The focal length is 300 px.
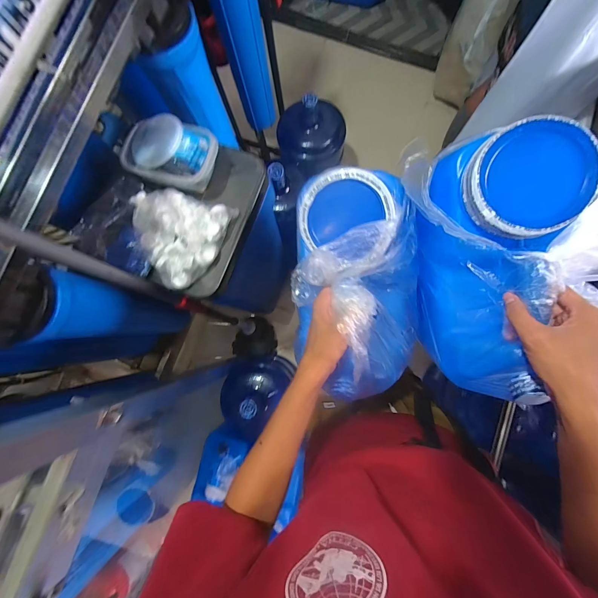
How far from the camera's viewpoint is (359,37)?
1.551m

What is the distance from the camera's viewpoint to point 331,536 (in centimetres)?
26.3

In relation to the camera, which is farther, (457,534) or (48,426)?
(48,426)

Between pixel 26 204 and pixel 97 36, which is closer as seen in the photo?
pixel 26 204

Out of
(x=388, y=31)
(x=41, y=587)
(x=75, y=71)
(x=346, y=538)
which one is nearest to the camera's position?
(x=346, y=538)

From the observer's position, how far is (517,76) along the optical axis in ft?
2.258

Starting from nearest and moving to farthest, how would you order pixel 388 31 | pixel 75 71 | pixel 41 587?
pixel 41 587
pixel 75 71
pixel 388 31

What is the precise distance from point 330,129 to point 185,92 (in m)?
0.658

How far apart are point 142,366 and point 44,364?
0.324 metres

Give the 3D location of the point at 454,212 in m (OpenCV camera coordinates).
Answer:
(0.196, -0.109, 0.373)

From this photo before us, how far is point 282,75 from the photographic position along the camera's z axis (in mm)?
1547

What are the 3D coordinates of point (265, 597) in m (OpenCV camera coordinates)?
(-0.025, 0.219, 0.218)

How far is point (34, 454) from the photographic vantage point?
1.012ft

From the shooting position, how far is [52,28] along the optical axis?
0.435 m

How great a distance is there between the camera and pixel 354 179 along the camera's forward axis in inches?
14.03

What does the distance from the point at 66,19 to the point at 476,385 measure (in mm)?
779

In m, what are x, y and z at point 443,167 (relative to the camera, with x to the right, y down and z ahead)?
(0.187, -0.170, 0.383)

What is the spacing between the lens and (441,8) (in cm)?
157.4

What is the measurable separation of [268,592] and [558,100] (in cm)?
103.6

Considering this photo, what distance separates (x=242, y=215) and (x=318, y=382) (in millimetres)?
392

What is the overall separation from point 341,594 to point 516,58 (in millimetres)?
997

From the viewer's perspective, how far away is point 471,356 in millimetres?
380

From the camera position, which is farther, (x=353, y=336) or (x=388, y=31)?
(x=388, y=31)
